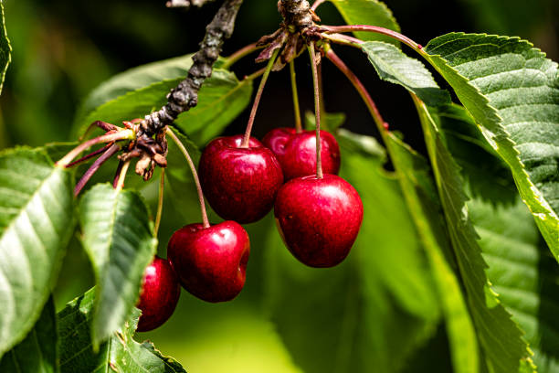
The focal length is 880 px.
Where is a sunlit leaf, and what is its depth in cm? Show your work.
Location: (116, 253)
Opposite edges: (107, 337), (114, 189)
Span in pixels = √((114 - 107)² + (337 - 189)²) = 148 px
Actual span ≈ 3.4 cm
Depth = focal length · actual span / span in pixels = 880 · 3.4 / 148 = 20.2 cm
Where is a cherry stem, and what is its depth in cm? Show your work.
Location: (316, 111)
Opposite edges: (312, 43), (321, 178)
Span in pixels = √((321 - 312)² + (178 - 43)²) = 135 px
Actual span ≈ 3.8 cm
Depth = focal length · actual span / span in pixels = 880 · 3.8 / 135 = 24.8 cm
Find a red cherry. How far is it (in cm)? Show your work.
Location: (319, 218)
Opposite edges: (309, 175), (329, 266)
Span in pixels = √((329 - 309)² + (266 - 175)²) = 93 px
Actual span ≈ 2.5 cm
Depth = focal length · actual span / span in pixels = 880 · 2.5 / 93 = 23.7 cm
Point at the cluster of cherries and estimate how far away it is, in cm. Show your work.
Location: (247, 201)
Opposite edges: (138, 303), (339, 157)
Span in pixels = √((339 - 138)² + (303 - 157)²) = 248 px
Actual span ≈ 6.7 cm
Depth = focal length · actual span / span in pixels = 880 · 6.7 / 248 = 23.8 cm
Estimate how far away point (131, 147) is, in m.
0.235
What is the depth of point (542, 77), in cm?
24.2
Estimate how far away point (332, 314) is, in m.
0.390
